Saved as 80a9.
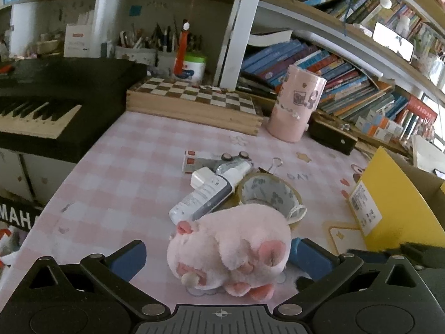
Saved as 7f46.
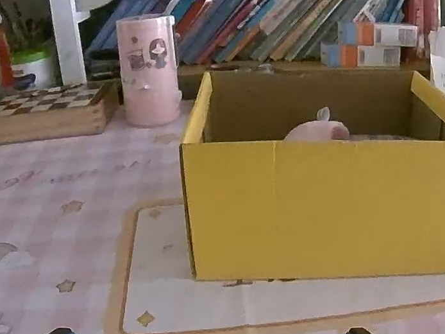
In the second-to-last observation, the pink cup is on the right.
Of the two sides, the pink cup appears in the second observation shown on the left.
